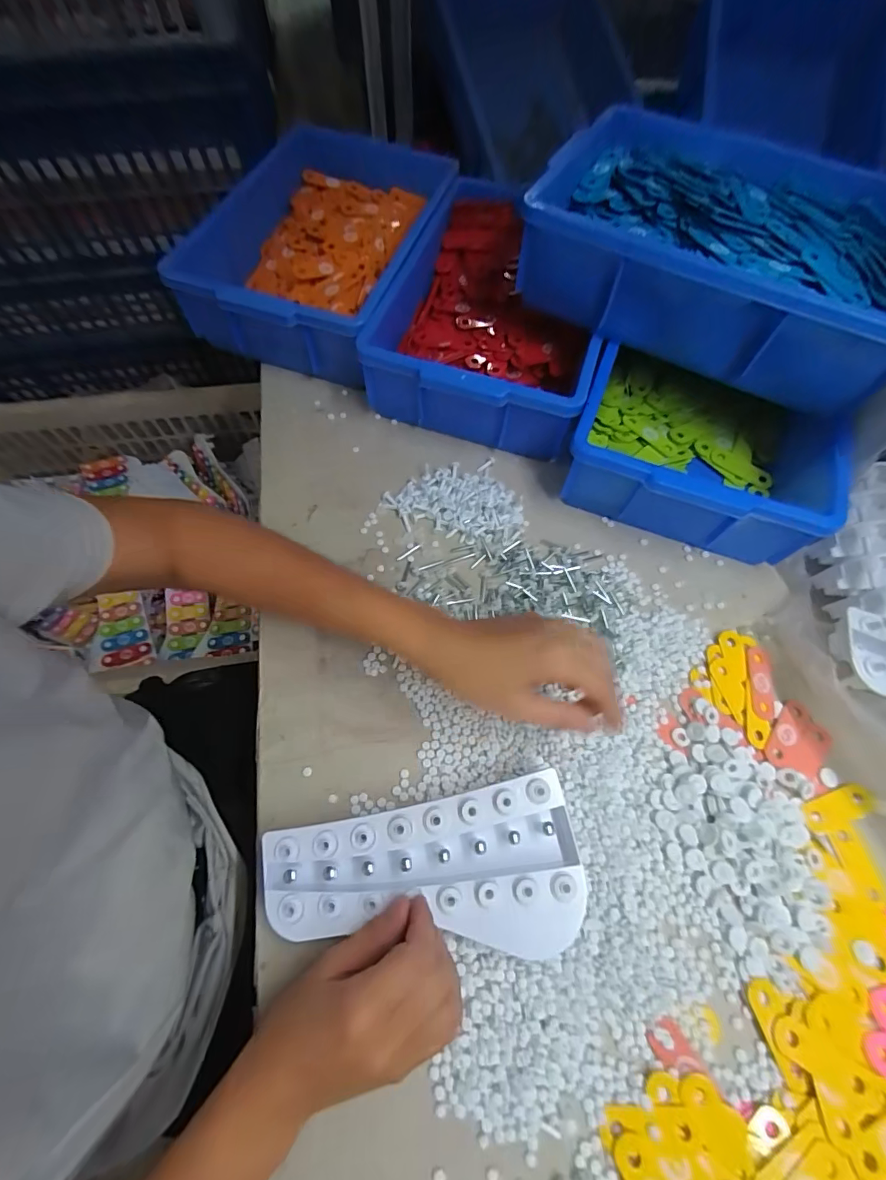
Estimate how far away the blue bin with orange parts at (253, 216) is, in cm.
59.0
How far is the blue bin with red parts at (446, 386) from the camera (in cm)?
55.3
